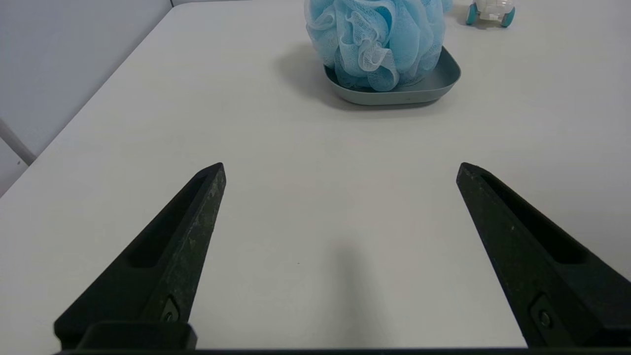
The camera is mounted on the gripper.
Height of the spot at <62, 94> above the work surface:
21 mm
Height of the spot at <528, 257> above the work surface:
99 mm
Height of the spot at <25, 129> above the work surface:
21 mm
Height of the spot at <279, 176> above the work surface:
0 mm
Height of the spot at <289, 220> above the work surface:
0 mm
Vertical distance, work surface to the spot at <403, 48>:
61 mm
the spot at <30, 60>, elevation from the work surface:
59 mm
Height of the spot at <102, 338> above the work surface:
115 mm
